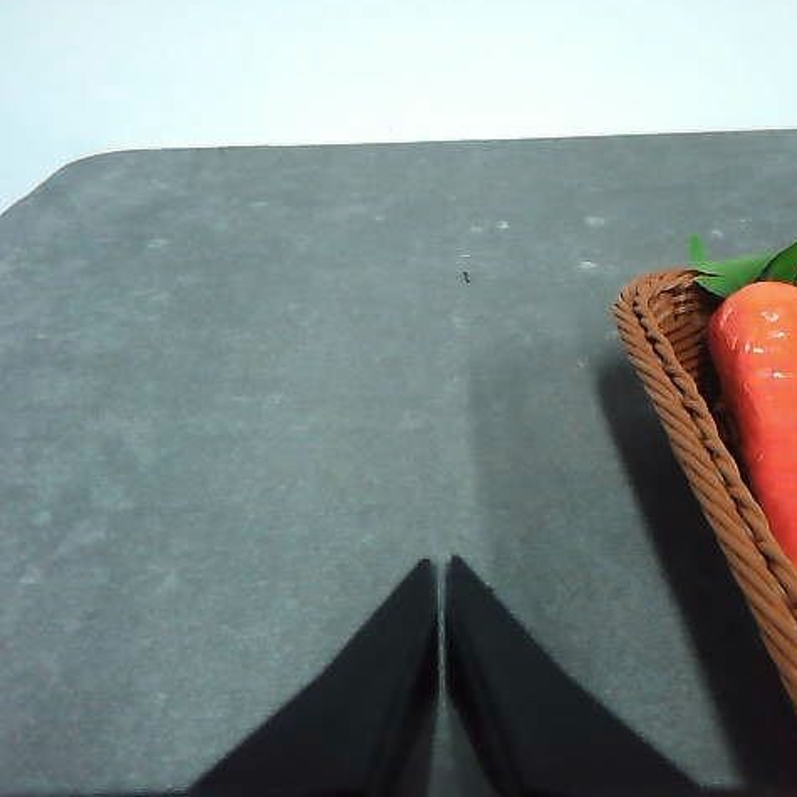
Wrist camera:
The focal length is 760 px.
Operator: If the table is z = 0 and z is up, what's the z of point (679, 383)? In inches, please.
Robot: Its height is 2.5 inches.
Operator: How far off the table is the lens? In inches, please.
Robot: The camera is at 8.3 inches.
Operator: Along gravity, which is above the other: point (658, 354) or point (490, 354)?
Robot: It's point (658, 354).
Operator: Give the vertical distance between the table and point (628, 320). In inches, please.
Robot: It's 2.5 inches up.
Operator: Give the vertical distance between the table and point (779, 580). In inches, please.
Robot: Its height is 2.5 inches.
